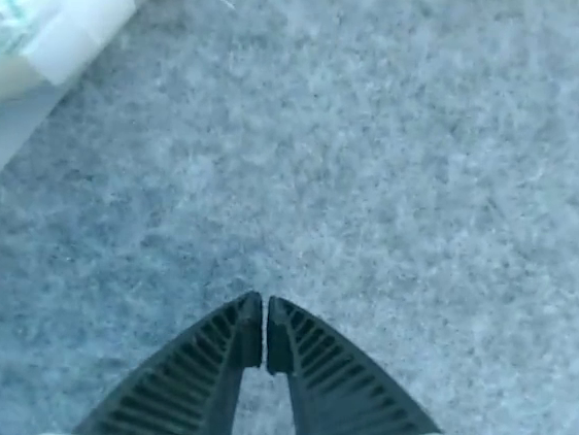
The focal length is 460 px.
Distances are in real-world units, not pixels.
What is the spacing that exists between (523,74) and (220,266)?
116 millimetres

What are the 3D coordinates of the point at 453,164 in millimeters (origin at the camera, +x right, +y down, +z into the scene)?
(52, -17, 145)

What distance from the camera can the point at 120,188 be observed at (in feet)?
0.460

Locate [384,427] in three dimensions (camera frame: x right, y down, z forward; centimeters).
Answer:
(1.7, 3.7, 8.1)

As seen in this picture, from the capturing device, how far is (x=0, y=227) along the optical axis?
13.7cm

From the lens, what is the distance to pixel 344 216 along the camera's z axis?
14.2 centimetres

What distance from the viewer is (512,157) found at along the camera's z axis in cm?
14.6

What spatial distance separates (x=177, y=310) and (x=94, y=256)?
2.9 cm

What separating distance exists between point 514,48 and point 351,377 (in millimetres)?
123

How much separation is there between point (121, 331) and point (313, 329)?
5.9 cm

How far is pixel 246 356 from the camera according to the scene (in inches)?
4.50

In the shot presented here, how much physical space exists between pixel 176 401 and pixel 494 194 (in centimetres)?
11.0

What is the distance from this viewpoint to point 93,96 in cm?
14.4

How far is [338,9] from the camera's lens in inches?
6.01

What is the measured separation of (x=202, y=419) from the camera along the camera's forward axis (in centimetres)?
8.5

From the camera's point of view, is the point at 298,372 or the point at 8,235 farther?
the point at 8,235

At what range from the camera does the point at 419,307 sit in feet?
0.453

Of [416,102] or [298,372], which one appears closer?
[298,372]

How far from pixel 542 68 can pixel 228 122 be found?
0.342 ft

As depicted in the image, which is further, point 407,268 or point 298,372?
point 407,268

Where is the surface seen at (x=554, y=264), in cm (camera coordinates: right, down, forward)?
(8.1, 1.4, 14.2)
